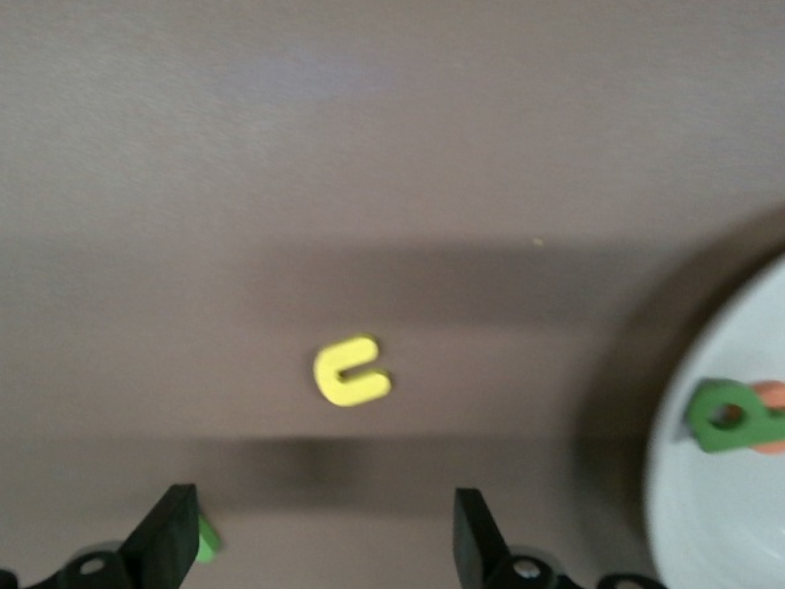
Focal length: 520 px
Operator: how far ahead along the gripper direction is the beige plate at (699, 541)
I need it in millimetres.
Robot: Approximately 32 millimetres.
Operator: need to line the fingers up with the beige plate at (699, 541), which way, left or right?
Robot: Right for the beige plate at (699, 541).
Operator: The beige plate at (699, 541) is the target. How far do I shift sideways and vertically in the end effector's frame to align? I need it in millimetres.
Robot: Shift 144 millimetres right and 33 millimetres down.
